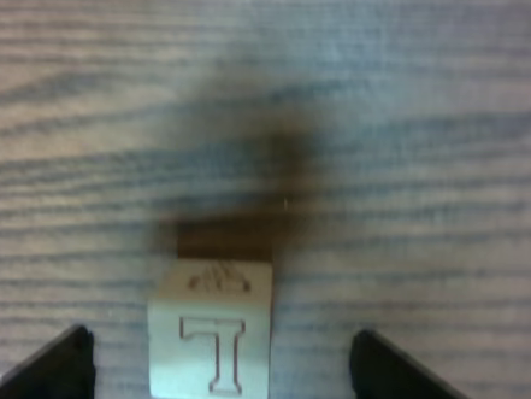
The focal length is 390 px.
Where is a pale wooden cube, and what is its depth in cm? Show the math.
Location: (210, 300)
Edge pixels: (150, 330), (269, 334)
Span in pixels = √((269 - 150)² + (334 - 330)²) = 119 px
True span ≈ 3.0 cm
Distance from the camera = focal length · true span / span in pixels = 390 · 3.0 / 119 = 9.8 cm
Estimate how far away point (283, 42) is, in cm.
11.1
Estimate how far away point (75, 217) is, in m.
0.126
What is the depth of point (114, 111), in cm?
11.9
